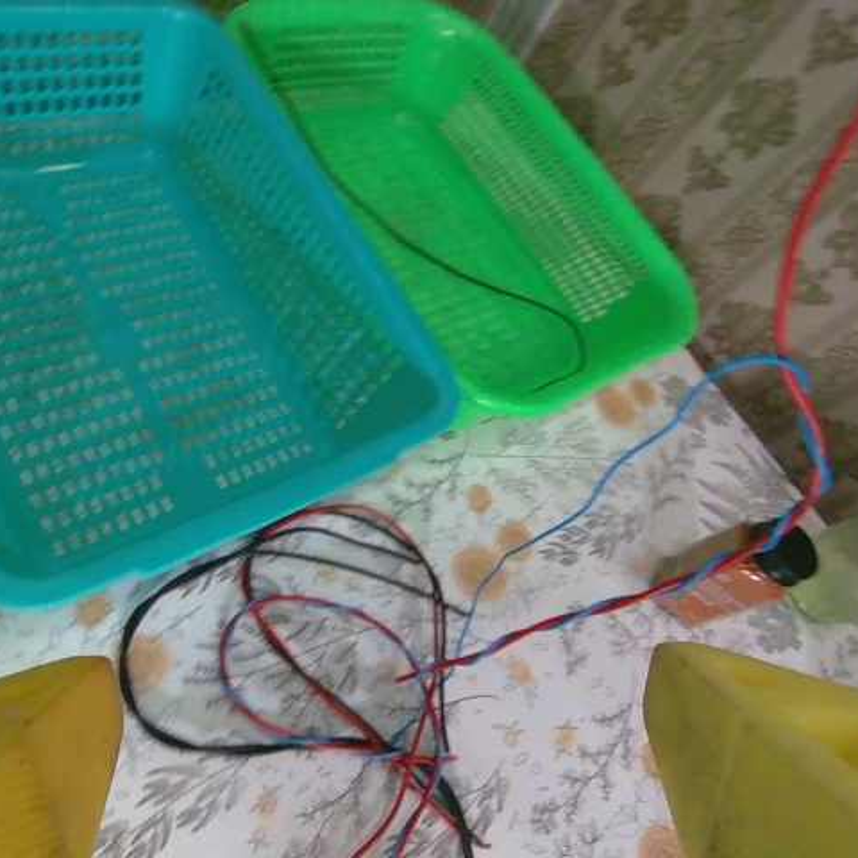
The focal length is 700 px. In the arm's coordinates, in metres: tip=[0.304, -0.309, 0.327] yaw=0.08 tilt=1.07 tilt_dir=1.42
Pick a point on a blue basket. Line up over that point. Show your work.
Blue basket: at (138, 344)
Going straight down, the gripper lands at: (145, 822)
Gap right in the picture ≈ -0.048 m
Gap up in the picture ≈ 0.270 m
Picture right, in the arm's axes = (cos(yaw), sin(yaw)) = (cos(0.08), sin(0.08)) = (0.997, 0.080)
Picture up, in the arm's axes = (-sin(yaw), cos(yaw)) = (-0.080, 0.997)
Move = gap right · picture right + gap up · picture up = -0.048 · (0.997, 0.080) + 0.270 · (-0.080, 0.997) = (-0.069, 0.265) m
New position = tip + move = (0.304, -0.309) + (-0.069, 0.265) = (0.235, -0.044) m
Length of the move = √((-0.069)² + 0.265²) = 0.274 m
Lined up already (within 0.02 m)? 0.274 ≥ 0.02, so no
